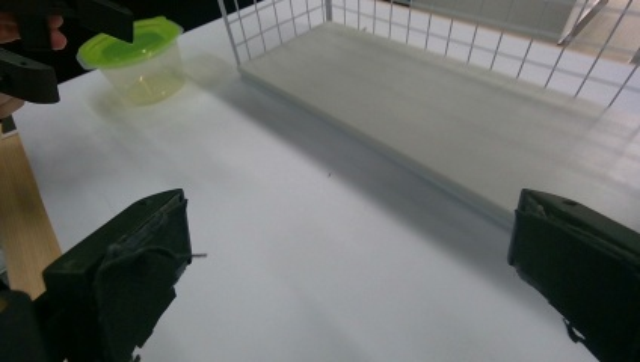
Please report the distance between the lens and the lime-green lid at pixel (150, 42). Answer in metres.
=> 0.349 m
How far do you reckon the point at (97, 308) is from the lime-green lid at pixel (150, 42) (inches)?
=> 14.5 in
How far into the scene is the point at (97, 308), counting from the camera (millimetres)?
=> 56 mm
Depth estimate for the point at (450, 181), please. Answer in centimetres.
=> 23.7 cm
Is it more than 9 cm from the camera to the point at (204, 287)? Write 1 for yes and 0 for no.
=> 1
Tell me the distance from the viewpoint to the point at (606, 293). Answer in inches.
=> 2.5 in
